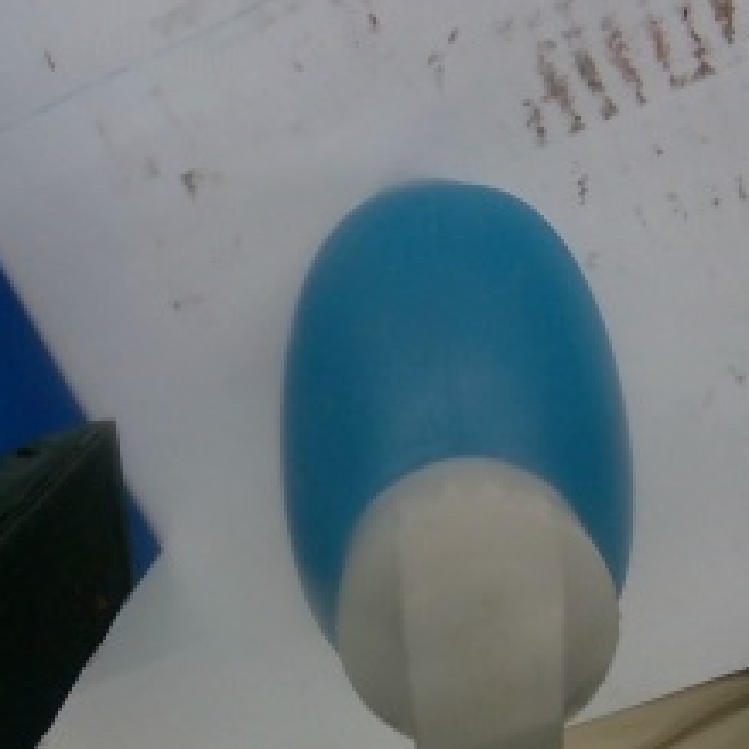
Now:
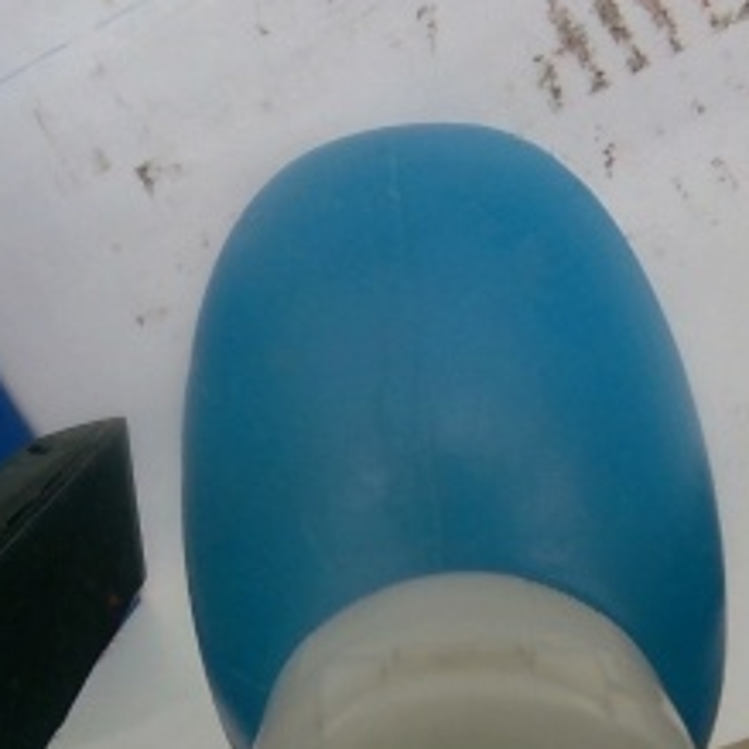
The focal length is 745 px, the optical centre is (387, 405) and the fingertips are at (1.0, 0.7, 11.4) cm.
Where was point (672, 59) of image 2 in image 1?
[637, 110]
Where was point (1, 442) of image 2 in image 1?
[51, 407]
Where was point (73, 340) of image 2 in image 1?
[118, 320]
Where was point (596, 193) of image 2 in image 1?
[565, 233]
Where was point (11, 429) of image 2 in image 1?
[60, 395]
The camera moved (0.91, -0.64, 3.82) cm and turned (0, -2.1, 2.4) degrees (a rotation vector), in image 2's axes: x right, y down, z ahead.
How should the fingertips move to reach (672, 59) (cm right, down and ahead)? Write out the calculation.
In image 1: (637, 110)
Lens distortion: small
Corrected for the turn = (637, 110) rotated by (0, 2.1, -2.4) degrees = (655, 95)
Disparity in y = 95 − 59 = 36 px
Pixels from centre = 95 − 405 = -310 px
Depth = (focal length × move down − pixels from centre × move ahead) / disparity = (745 × (-0.64) − (-310) × 3.82) / 36 = (-476.8 − (-1184.2)) / 36 = 707.4 / 36 = 19.6 cm
Right of the camera = (x − centre x) × depth / focal length = (672 − 387) × 19.6 / 745 = 7.5 cm
Down from the camera = (y − centre y) × depth / focal length = (59 − 405) × 19.6 / 745 = -9.1 cm
From the fingertips = (right, down, depth) − fingertips = (7.5, -9.1, 19.6) − (1.0, 0.7, 11.4) = (6.5, -9.8, 8.2) cm
Between the fingers? no
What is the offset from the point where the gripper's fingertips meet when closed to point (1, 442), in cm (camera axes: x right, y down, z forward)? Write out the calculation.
In image 1: (51, 407)
Lens distortion: small
Corrected for the turn = (51, 407) rotated by (0, 2.1, -2.4) degrees = (84, 420)
Disparity in x = 84 − 1 = 83 px
Pixels from centre = 84 − 387 = -303 px
Depth = (focal length × move right − pixels from centre × move ahead) / disparity = (745 × 0.91 − (-303) × 3.82) / 83 = (677.95 − (-1157.46)) / 83 = 1835.41 / 83 = 22.1 cm
Right of the camera = (x − centre x) × depth / focal length = (1 − 387) × 22.1 / 745 = -11.5 cm
Down from the camera = (y − centre y) × depth / focal length = (442 − 405) × 22.1 / 745 = 1.1 cm
From the fingertips = (right, down, depth) − fingertips = (-11.5, 1.1, 22.1) − (1.0, 0.7, 11.4) = (-12.5, 0.4, 10.7) cm
Between the fingers? no
